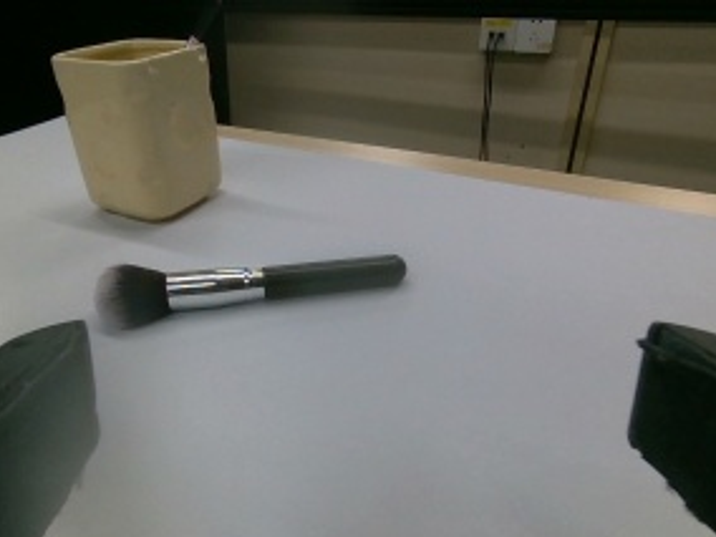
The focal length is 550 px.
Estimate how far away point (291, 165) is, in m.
0.479
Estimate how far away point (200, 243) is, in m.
0.362
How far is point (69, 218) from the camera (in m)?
0.406
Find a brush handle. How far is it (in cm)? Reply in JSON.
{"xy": [374, 271], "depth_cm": 29.9}
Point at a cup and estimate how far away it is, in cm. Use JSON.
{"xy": [132, 81], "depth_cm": 33.3}
